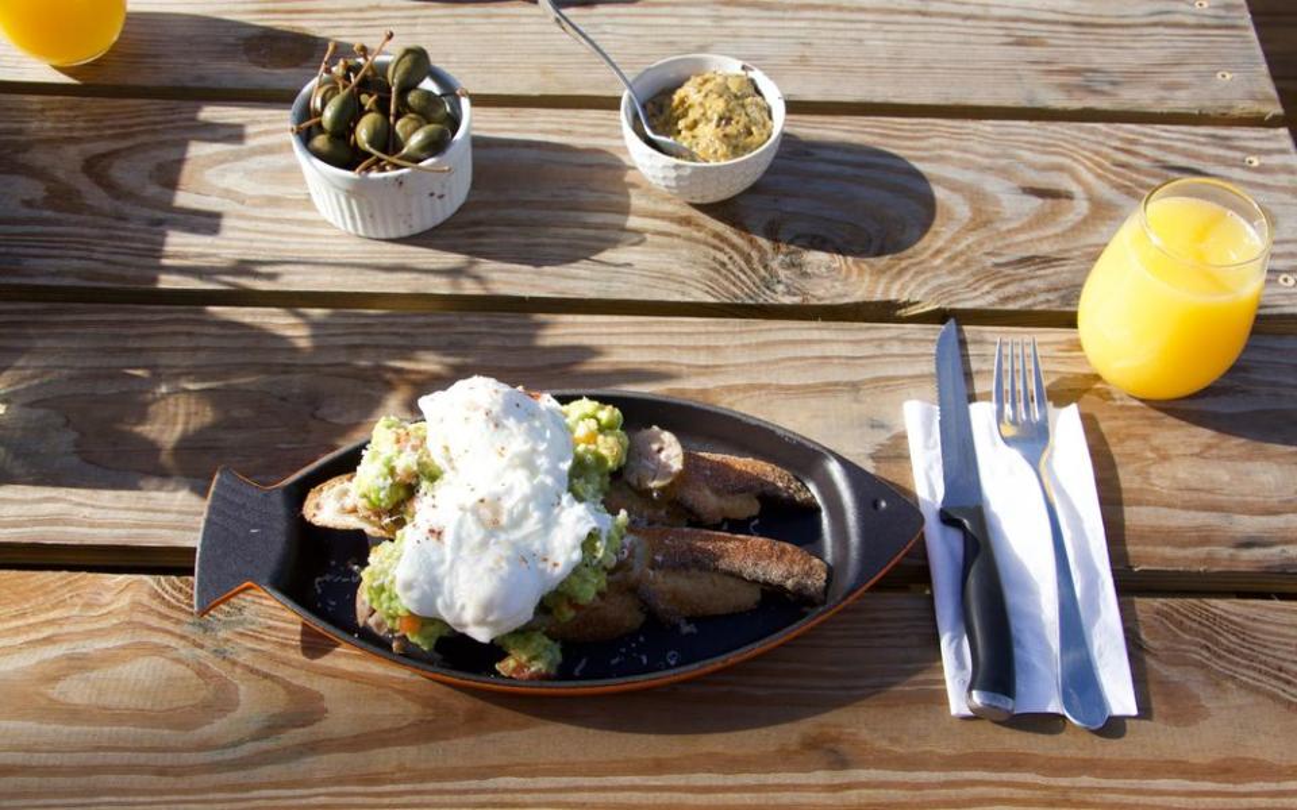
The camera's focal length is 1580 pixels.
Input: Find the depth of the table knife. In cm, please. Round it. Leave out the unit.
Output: 77
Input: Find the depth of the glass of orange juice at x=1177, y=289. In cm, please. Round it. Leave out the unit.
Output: 80
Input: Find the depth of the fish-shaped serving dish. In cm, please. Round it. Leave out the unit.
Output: 73
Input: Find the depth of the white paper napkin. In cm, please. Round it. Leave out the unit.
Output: 78
